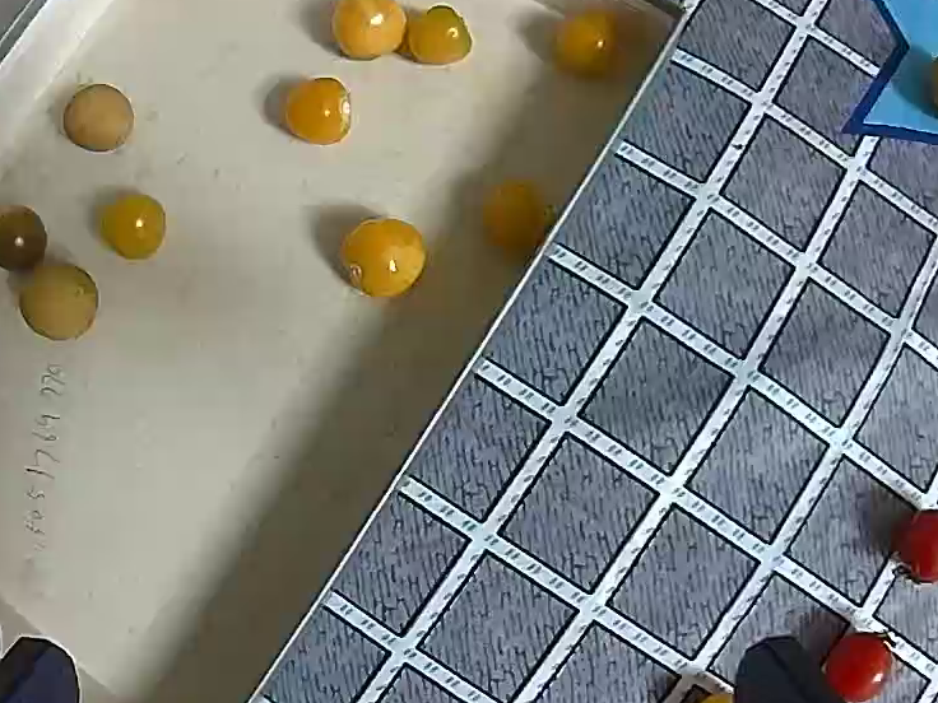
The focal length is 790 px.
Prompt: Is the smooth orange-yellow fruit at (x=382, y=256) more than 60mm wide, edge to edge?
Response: No

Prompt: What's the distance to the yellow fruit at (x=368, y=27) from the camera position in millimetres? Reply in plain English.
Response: Maybe 228mm.

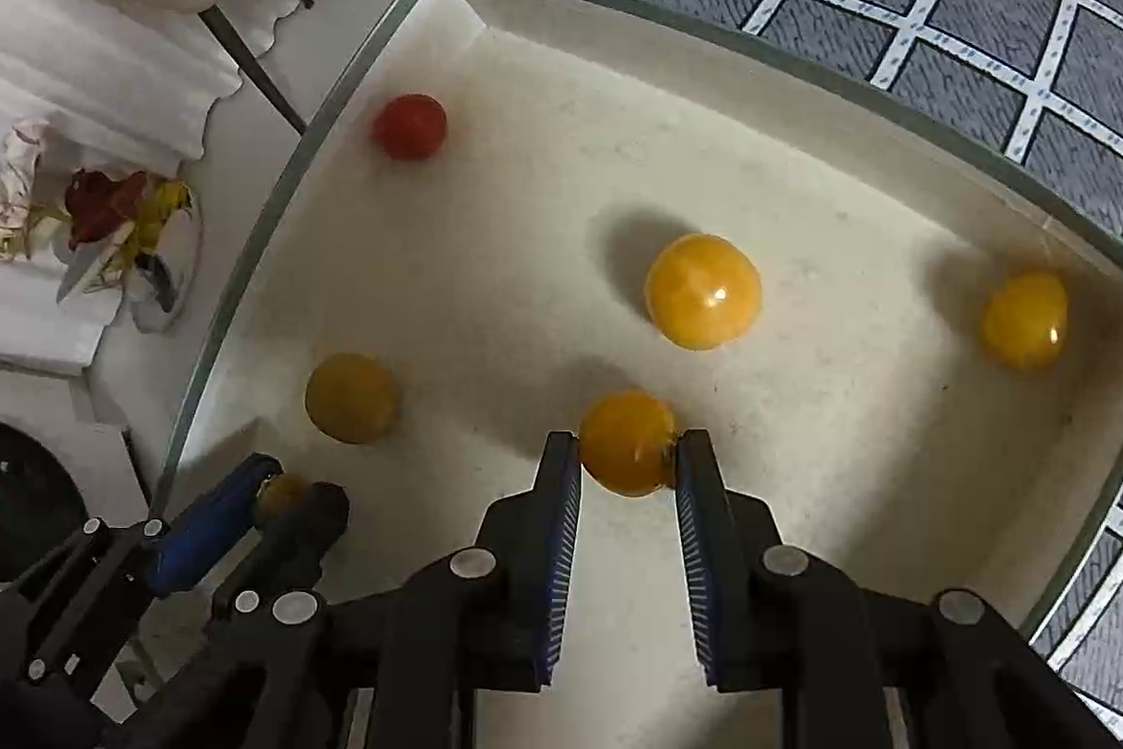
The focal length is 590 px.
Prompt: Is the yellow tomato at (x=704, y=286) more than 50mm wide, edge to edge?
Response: No

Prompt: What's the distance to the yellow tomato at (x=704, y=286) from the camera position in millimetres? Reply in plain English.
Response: Maybe 114mm.

